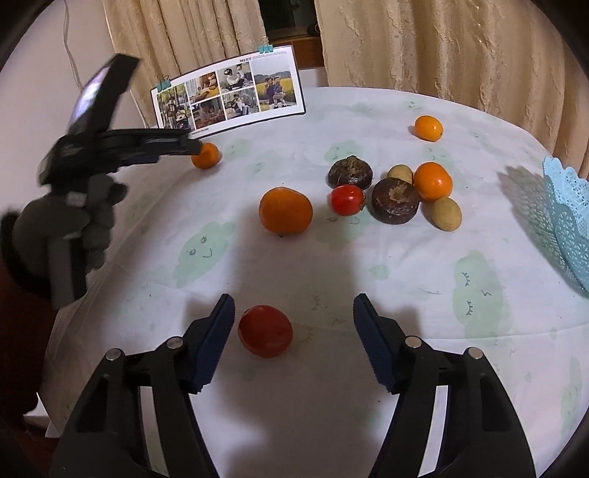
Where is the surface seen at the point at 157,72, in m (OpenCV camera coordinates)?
(-0.535, -0.673, 0.594)

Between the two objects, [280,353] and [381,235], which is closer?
[280,353]

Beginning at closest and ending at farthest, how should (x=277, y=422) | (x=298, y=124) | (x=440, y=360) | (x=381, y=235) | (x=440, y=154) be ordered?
(x=440, y=360) → (x=277, y=422) → (x=381, y=235) → (x=440, y=154) → (x=298, y=124)

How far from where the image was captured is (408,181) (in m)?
0.173

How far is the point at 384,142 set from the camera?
0.845 feet

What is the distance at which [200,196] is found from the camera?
237 millimetres

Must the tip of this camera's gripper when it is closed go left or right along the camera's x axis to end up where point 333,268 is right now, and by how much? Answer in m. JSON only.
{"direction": "right", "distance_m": 0.027}

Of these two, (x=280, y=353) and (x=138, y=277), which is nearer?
(x=280, y=353)

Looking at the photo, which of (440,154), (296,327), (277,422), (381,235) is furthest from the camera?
(440,154)

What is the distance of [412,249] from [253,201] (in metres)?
0.146

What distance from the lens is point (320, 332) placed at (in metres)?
0.123

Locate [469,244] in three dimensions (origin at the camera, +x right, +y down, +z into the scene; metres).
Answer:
(0.140, 0.003, 0.138)

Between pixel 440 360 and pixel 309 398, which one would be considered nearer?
pixel 440 360

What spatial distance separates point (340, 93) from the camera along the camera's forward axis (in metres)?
0.391

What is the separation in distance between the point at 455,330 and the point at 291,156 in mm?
244

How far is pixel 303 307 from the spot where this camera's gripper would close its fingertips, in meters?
0.010

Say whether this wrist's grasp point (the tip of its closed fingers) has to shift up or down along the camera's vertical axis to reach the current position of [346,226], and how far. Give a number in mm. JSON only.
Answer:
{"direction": "up", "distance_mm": 47}

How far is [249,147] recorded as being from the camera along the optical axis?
0.986 feet

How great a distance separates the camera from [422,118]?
24.3 centimetres

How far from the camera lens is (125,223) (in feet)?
0.780

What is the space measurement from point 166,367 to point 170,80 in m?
0.479

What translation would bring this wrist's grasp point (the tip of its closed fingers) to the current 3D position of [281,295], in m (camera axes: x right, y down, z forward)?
(-0.008, -0.001, 0.014)

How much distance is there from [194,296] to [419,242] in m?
0.172

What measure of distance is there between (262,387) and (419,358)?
0.279ft

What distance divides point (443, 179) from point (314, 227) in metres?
0.117

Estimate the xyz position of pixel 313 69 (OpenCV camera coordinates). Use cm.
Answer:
(7.5, -57.9, 60.1)

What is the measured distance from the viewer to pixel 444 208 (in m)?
0.145
